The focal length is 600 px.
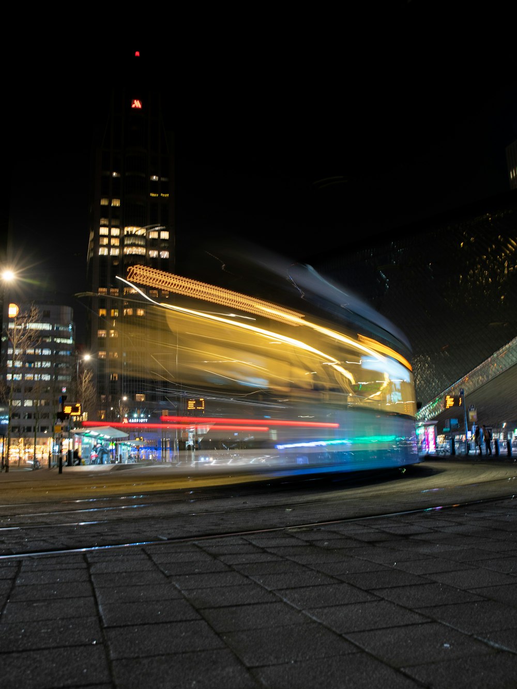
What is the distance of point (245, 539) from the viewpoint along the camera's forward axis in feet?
21.4

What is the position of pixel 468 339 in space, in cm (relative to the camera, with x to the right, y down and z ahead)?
(2629, -65, 7531)

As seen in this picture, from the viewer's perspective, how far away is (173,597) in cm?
405

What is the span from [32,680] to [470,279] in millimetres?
79731

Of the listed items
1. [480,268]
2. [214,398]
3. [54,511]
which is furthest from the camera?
[480,268]

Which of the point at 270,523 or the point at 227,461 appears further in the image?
the point at 227,461

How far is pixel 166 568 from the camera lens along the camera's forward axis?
16.6 ft

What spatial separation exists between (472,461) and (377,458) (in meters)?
10.0

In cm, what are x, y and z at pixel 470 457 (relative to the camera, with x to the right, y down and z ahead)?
(1064, 567, 3017)

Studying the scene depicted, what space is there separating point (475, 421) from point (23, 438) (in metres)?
48.4

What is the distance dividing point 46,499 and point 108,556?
29.4 ft

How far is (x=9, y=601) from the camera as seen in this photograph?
13.1ft

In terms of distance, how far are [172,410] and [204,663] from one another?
44.8 feet

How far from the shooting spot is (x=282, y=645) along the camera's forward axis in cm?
308

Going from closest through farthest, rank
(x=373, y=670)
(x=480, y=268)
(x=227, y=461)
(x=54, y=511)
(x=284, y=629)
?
(x=373, y=670) → (x=284, y=629) → (x=54, y=511) → (x=227, y=461) → (x=480, y=268)

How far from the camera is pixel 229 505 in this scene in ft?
34.8

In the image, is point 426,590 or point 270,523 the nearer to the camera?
point 426,590

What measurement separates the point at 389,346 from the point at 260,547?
13.3m

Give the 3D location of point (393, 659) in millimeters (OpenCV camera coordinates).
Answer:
(644, 1501, 2865)

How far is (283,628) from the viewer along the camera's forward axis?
335cm

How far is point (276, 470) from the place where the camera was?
51.3ft

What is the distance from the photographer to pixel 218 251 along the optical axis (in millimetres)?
14039
